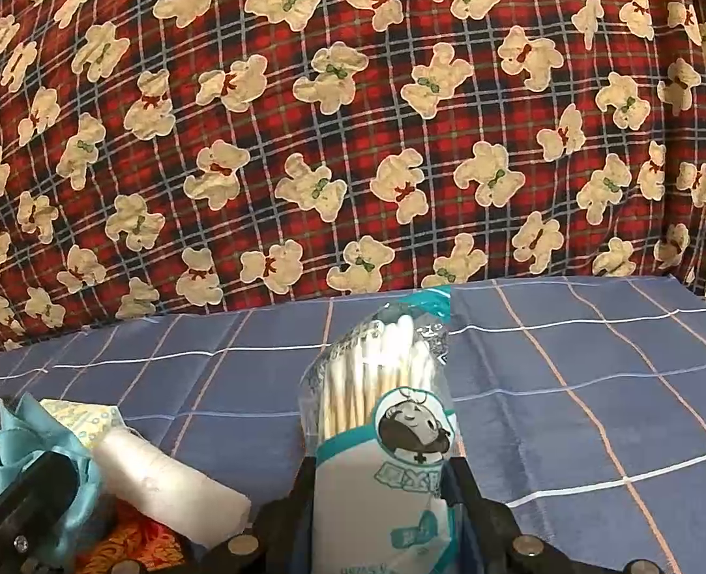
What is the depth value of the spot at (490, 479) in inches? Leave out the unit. 7.2
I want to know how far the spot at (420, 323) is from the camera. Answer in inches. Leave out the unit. 4.8
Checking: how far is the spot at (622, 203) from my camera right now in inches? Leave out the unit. 15.6
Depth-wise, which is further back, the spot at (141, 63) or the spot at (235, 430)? spot at (141, 63)
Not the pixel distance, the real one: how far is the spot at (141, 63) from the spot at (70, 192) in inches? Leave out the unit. 6.4
